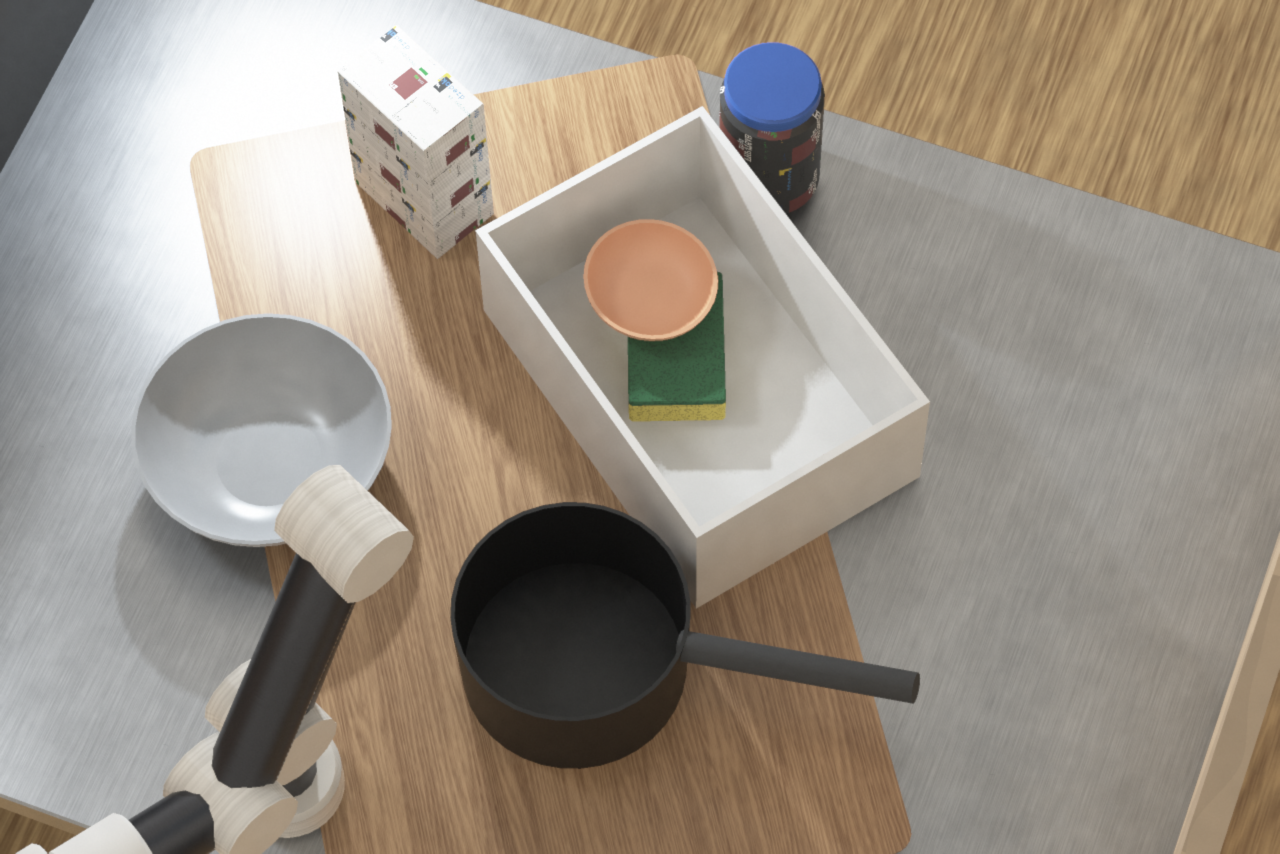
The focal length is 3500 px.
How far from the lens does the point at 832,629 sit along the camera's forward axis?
100.98 inches

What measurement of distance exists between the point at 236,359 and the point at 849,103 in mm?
1127

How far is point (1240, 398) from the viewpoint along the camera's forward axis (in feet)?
8.70

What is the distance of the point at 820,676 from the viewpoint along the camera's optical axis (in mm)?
2428

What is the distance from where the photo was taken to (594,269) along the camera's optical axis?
8.662 feet

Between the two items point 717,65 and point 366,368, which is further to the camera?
point 717,65

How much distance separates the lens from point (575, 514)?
251.9 cm

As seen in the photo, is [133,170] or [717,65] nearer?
[133,170]

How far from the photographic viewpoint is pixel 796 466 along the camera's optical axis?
103.29 inches

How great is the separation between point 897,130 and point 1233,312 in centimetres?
94.7

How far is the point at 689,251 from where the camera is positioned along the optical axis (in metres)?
2.65

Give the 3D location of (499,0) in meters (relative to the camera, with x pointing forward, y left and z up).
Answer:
(3.667, 0.147, 0.447)

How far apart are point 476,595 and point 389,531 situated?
0.30m

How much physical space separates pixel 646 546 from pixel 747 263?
0.29 metres

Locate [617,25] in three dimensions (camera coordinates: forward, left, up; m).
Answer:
(3.651, 0.023, 0.419)

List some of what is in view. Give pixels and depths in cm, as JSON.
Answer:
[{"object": "bowl", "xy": [256, 422], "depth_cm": 264.5}, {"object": "pot", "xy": [601, 638], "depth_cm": 255.9}]

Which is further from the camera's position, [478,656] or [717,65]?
[717,65]

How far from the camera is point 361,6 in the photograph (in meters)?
2.83
